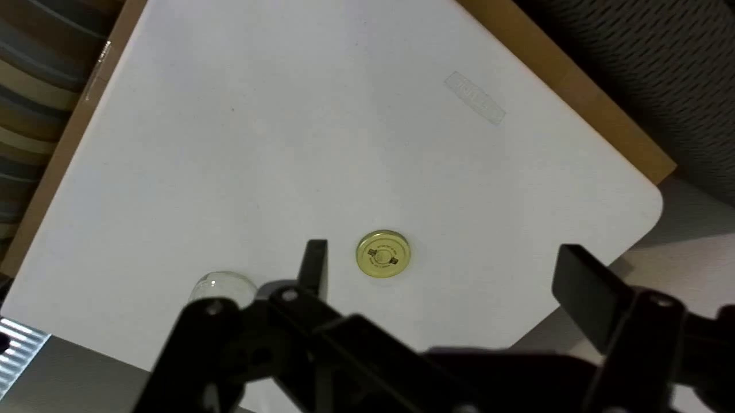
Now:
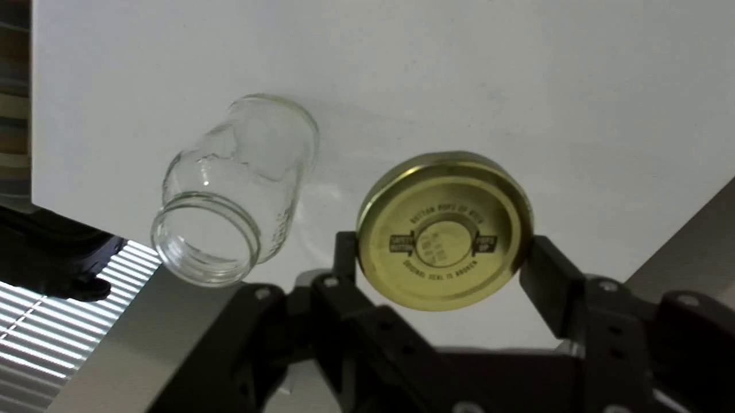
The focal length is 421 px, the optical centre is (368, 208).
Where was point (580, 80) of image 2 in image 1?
[429, 286]
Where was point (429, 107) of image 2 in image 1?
[336, 288]
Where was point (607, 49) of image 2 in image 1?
[445, 273]
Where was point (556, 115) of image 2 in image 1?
[414, 301]
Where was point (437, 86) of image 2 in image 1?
[343, 277]
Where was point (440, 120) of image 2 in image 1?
[342, 295]
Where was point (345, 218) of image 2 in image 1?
hidden
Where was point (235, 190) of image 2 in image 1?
hidden
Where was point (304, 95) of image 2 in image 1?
[252, 271]
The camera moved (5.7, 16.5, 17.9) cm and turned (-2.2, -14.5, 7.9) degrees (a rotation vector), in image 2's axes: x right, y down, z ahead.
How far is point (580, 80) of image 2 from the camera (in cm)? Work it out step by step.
In image 1: (429, 286)
Lens distortion: small
Corrected for the turn = (429, 286) rotated by (2.2, 14.5, -7.9) degrees = (554, 257)
Disparity in y = 257 − 80 = 177 px
Pixels from centre = 257 − 208 = 49 px
Depth = (focal length × move down − pixels from centre × move ahead) / disparity = (421 × 16.5 − 49 × 17.9) / 177 = (6946.5 − 877.1) / 177 = 6069.4 / 177 = 34.3 cm
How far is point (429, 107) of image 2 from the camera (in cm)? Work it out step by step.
In image 1: (336, 288)
Lens distortion: small
Corrected for the turn = (336, 288) rotated by (2.2, 14.5, -7.9) degrees = (453, 269)
Disparity in y = 269 − 107 = 162 px
Pixels from centre = 269 − 208 = 61 px
Depth = (focal length × move down − pixels from centre × move ahead) / disparity = (421 × 16.5 − 61 × 17.9) / 162 = (6946.5 − 1091.9) / 162 = 5854.6 / 162 = 36.1 cm
